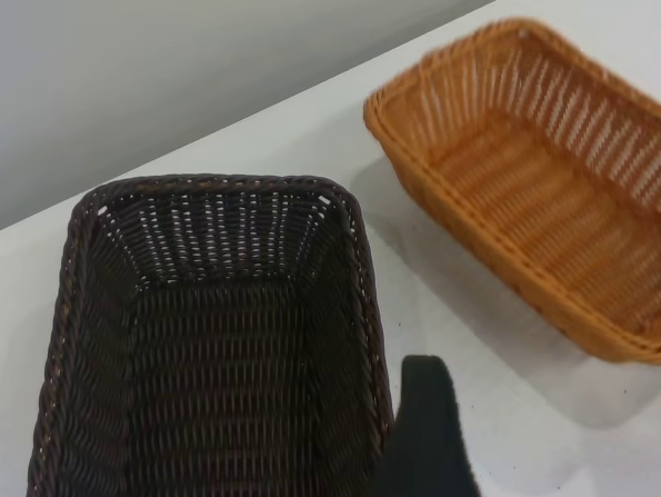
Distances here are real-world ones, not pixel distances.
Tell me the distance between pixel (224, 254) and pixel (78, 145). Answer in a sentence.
They're about 20.8 centimeters apart.
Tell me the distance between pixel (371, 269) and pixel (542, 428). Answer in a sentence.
They're about 17.6 centimeters apart.
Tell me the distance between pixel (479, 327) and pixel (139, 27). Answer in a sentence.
They're about 38.2 centimeters apart.
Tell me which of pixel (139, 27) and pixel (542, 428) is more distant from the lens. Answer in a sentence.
Pixel (139, 27), it's more distant.
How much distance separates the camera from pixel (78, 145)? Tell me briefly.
64.2 centimeters.
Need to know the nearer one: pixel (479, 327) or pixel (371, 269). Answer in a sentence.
Pixel (371, 269) sits closer.
